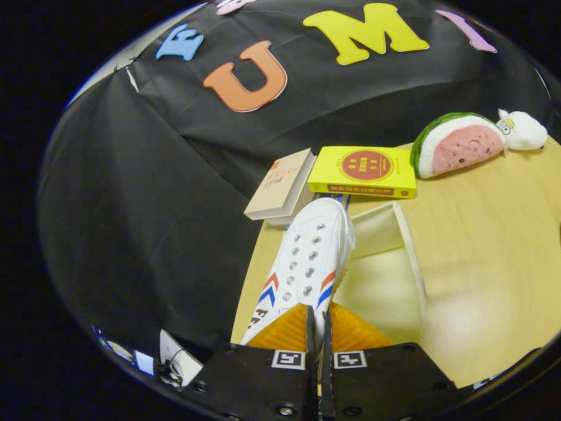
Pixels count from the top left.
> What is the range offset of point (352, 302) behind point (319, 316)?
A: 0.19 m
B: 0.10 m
A: 0.19 m
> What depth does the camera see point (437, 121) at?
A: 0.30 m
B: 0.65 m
A: 0.30 m
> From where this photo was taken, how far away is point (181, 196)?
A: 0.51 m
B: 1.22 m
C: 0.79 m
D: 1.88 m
C: 0.79 m
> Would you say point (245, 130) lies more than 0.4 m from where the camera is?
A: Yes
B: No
A: Yes
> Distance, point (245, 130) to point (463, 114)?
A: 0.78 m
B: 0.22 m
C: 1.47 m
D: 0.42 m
A: 0.78 m
